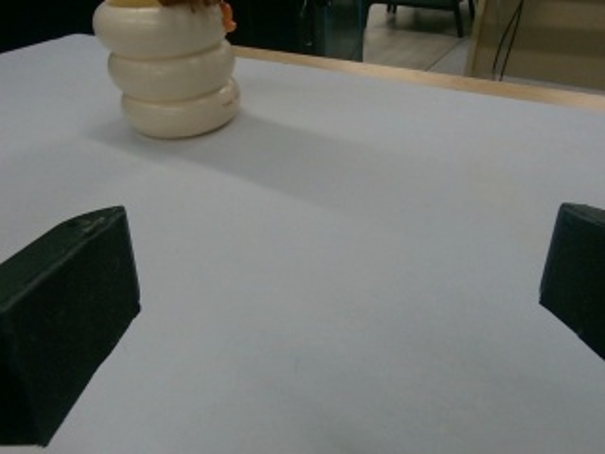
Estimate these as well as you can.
From where the picture was taken, point (0, 239) is about 0.250 m away.
From where the picture was taken, point (135, 324) is about 0.196 m away.
From where the picture was taken, point (182, 252) is about 0.234 m away.
